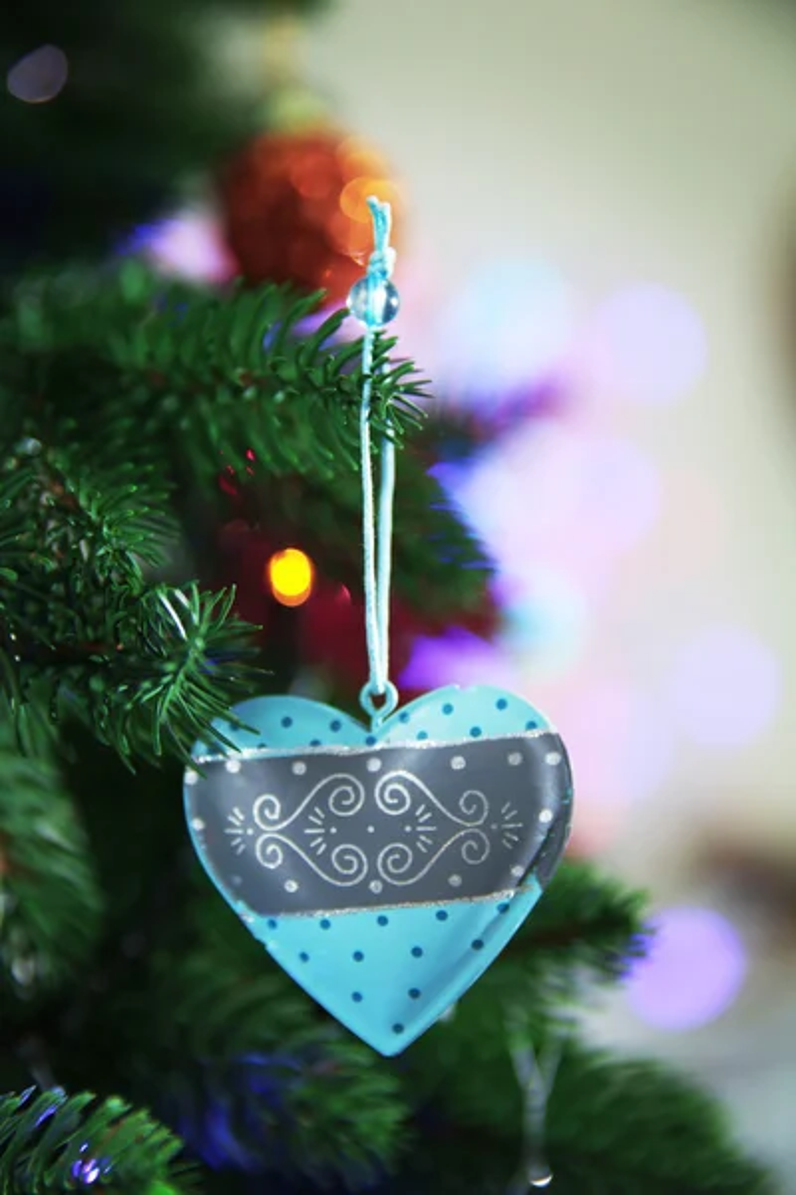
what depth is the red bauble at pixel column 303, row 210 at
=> 53.2 cm
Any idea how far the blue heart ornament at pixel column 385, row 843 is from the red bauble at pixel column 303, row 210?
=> 24.8 cm
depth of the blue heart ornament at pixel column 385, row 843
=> 34.7 cm
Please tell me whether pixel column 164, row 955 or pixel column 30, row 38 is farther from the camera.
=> pixel column 30, row 38
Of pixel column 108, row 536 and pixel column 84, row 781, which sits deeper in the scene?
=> pixel column 84, row 781
